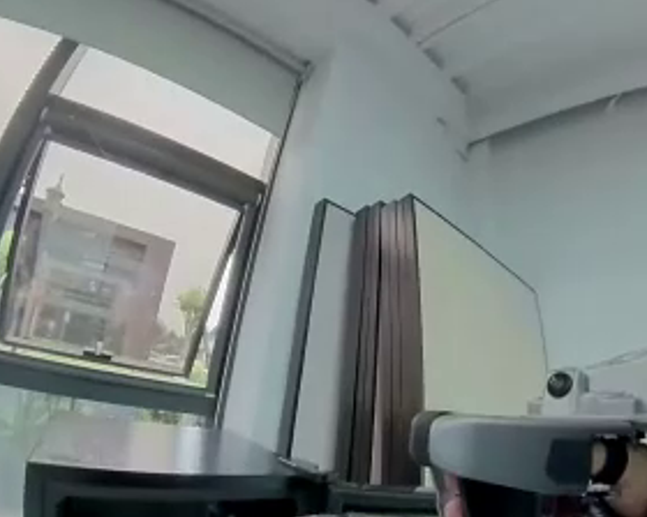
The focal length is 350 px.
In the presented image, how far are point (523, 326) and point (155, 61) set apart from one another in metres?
1.738

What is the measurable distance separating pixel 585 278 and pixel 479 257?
1.936 feet

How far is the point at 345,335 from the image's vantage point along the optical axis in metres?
1.061

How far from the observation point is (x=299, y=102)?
63.05 inches

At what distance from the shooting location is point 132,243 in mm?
1277

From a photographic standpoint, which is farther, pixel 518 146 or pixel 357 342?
pixel 518 146

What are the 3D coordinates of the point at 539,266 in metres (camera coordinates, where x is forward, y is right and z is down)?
(1.489, 1.004, -0.003)

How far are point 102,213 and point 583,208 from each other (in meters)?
2.011

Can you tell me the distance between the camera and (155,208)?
1.337m

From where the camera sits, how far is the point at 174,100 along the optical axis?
137.0cm

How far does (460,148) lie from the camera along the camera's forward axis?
2.031m

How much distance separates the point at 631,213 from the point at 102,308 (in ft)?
7.122

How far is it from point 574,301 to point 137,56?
1988mm

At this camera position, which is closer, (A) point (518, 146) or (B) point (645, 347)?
(B) point (645, 347)

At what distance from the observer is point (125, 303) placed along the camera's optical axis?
123.4 centimetres

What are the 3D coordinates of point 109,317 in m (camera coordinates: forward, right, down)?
(1.193, -0.803, 0.186)

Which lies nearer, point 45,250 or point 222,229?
point 45,250

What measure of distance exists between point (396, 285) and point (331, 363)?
31.7 cm

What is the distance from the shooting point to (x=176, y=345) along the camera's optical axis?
4.320ft

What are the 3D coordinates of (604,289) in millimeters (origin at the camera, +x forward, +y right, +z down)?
(1221, 1166, 69)

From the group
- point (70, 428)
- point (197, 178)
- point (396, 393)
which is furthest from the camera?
point (197, 178)

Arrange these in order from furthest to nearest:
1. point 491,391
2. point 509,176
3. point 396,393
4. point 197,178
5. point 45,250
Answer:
1. point 509,176
2. point 197,178
3. point 45,250
4. point 491,391
5. point 396,393

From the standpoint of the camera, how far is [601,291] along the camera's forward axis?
1.226m
